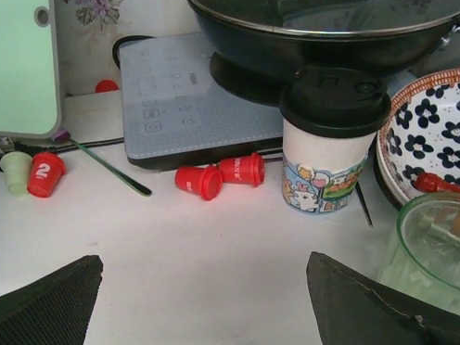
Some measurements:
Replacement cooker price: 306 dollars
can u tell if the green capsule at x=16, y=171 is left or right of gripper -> left
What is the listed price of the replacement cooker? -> 306 dollars
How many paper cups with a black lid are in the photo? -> Just one
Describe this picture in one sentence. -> A robot gripper reaches over a white counter holding a pan on a flat cooker, a lidded cup with a cartoon design, a patterned dish, a clear container and several small capsules.
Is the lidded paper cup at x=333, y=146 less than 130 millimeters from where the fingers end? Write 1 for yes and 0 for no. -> 0
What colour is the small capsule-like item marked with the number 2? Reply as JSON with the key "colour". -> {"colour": "red"}
